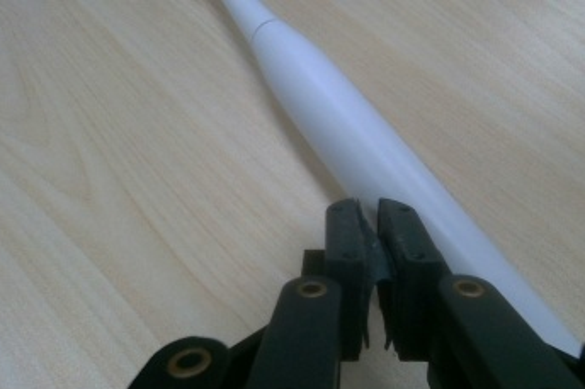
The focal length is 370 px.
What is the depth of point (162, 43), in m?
0.156
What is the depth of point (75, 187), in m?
0.132
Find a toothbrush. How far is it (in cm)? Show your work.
Pixel: (347, 128)
Edges: (366, 208), (419, 161)
Apparent size = sqrt((419 - 366)^2 + (208 - 161)^2) = 71 px
Physical size ≈ 2.0 cm
Depth = focal length * physical size / apparent size = 370 * 2.0 / 71 = 10.4 cm
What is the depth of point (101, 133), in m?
0.140
